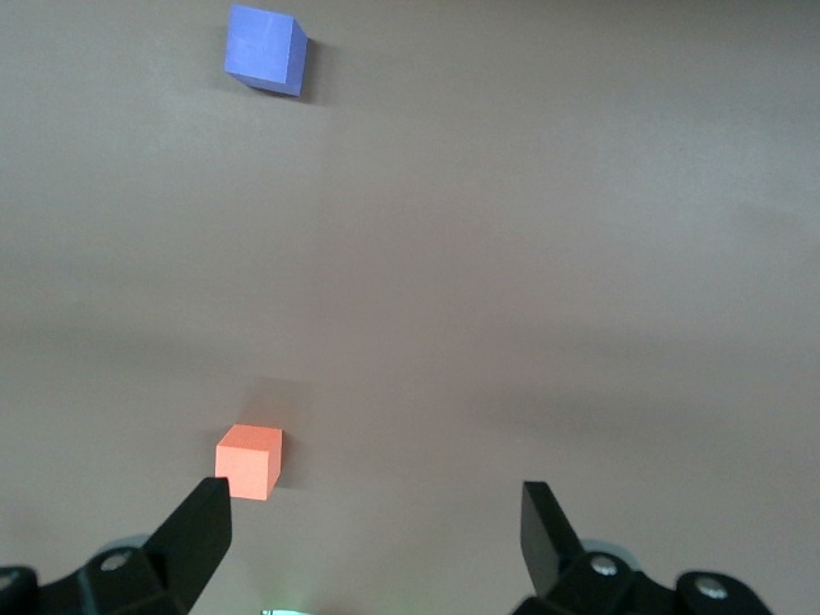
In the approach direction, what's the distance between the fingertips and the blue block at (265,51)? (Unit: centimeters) 34
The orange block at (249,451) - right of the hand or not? no
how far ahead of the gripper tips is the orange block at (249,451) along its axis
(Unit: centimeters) 38
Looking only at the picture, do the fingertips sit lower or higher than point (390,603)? higher
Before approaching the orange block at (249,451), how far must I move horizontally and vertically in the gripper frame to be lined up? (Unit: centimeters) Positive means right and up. [-17, -15]
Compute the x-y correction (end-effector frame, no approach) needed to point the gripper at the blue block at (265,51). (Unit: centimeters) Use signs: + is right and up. [-13, +27]
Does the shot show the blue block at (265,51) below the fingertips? no
